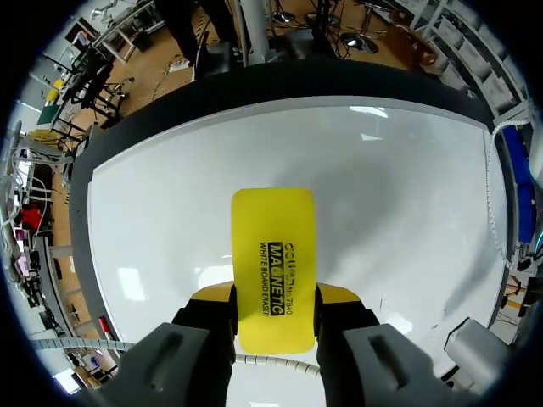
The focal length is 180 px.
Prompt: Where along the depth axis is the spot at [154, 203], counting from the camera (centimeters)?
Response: 18.0

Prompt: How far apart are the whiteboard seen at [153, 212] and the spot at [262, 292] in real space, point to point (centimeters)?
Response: 17.3

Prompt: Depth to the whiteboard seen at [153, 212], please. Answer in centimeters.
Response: 18.0

